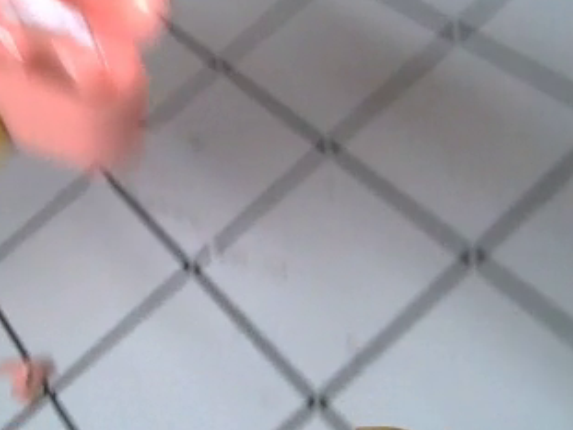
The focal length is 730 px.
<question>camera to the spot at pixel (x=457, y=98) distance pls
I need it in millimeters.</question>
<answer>405 mm</answer>
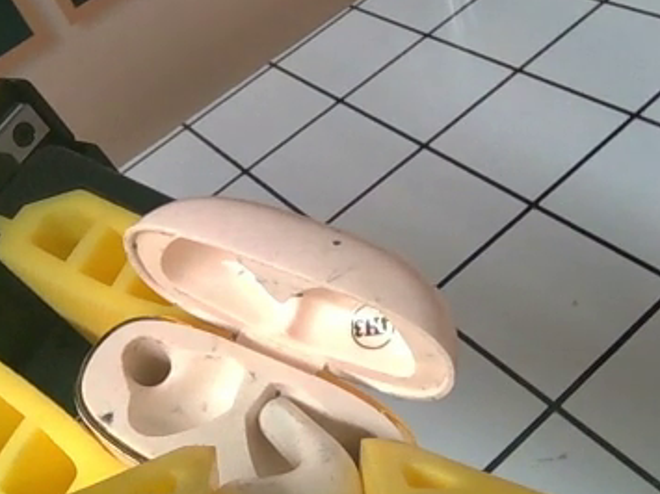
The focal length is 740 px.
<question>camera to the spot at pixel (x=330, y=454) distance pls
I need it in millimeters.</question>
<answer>92 mm</answer>
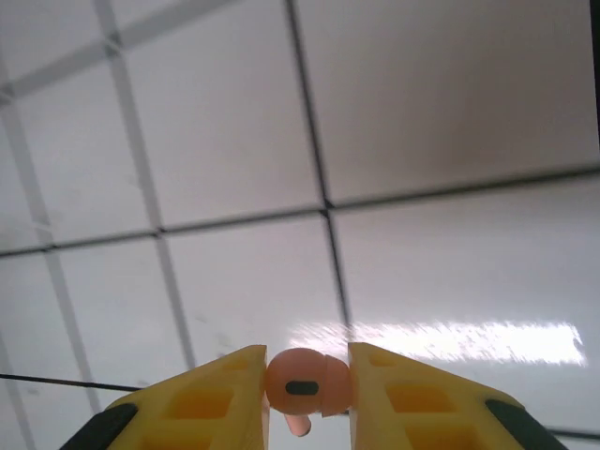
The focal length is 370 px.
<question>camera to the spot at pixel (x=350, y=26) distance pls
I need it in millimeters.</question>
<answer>144 mm</answer>
